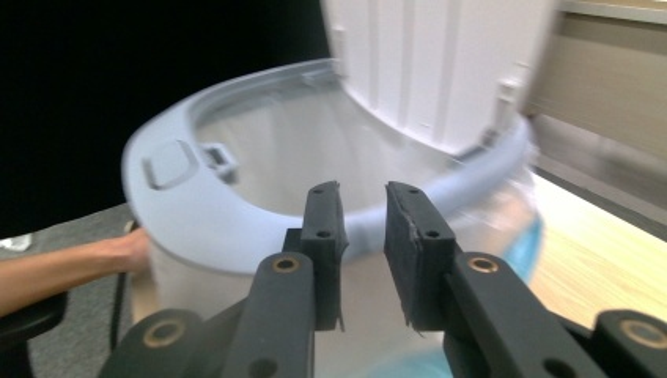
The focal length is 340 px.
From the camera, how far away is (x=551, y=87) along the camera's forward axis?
4.896 ft

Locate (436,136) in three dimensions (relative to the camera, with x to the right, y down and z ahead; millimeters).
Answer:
(64, -33, 209)

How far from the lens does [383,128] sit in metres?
0.267

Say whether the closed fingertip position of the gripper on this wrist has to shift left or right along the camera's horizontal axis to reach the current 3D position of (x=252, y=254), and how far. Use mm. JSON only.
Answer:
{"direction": "left", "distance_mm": 38}

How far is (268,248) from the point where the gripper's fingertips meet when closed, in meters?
0.036

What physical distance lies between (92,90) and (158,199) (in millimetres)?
1110

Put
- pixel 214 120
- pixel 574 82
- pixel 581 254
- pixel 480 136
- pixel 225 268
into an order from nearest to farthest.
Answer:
pixel 225 268 < pixel 480 136 < pixel 214 120 < pixel 581 254 < pixel 574 82

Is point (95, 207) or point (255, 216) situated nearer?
point (255, 216)

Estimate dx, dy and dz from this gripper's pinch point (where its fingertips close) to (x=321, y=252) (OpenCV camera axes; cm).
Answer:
(-1.1, 0.6, -3.3)

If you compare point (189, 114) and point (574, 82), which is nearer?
point (189, 114)

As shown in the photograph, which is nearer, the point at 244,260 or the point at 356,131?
the point at 244,260

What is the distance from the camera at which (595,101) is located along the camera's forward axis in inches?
53.80

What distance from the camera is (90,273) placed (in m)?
0.378

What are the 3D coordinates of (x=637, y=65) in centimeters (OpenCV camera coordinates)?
(108.7, -44.2, 120.7)

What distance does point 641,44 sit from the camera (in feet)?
3.870

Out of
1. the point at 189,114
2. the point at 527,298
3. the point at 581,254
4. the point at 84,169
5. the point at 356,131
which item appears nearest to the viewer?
the point at 527,298

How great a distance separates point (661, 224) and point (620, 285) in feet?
4.341

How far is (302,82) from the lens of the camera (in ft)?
0.878

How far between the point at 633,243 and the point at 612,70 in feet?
3.967

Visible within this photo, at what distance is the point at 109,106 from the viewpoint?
105.2 centimetres

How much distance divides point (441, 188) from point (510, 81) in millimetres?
62

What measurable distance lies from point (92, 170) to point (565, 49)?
187.3cm

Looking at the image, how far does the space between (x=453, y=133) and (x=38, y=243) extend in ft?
5.923

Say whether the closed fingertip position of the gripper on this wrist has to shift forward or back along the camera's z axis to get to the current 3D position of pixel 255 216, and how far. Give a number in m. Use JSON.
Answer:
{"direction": "forward", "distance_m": 0.021}

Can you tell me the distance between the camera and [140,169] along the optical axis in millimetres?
168

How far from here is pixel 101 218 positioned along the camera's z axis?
1.530 metres

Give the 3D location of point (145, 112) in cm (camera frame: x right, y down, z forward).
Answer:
(-60.4, -24.9, 110.0)
